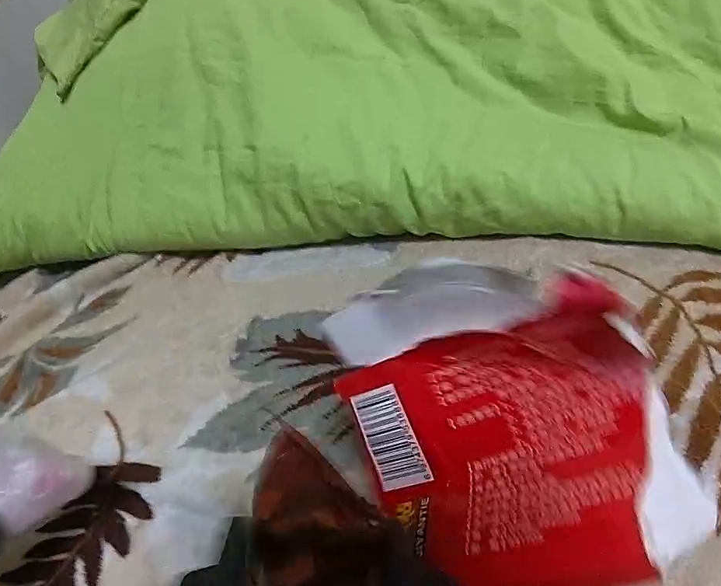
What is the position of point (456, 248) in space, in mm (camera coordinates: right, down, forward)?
(54, -27, 268)

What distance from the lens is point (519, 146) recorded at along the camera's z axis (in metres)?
0.265

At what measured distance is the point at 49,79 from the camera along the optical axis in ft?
1.388

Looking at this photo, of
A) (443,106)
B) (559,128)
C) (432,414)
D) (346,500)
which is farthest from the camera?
(443,106)

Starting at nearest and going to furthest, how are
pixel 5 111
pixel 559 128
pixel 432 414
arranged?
pixel 432 414
pixel 559 128
pixel 5 111

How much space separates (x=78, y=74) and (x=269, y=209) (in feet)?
0.911

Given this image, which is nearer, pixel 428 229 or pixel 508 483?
pixel 508 483

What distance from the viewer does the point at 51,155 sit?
0.374 meters

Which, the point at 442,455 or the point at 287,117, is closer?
the point at 442,455

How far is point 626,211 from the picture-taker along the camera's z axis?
0.230 meters

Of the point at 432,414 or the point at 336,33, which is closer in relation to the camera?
the point at 432,414

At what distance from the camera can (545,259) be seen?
0.240 m

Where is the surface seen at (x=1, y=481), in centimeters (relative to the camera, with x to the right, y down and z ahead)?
(-11.7, 5.5, 11.5)

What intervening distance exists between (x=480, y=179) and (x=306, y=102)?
4.94 inches

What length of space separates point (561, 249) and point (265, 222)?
0.182 meters

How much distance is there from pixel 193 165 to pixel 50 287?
18.5 cm

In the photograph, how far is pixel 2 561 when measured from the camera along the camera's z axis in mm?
151

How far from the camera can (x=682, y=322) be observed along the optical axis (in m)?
0.183

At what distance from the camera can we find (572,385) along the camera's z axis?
0.116 m

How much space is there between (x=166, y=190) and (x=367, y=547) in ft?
1.004

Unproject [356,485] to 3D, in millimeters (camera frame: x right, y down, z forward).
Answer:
(-1, 67, 159)

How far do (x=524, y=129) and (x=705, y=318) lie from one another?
15.2 centimetres

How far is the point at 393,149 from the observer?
28.0cm
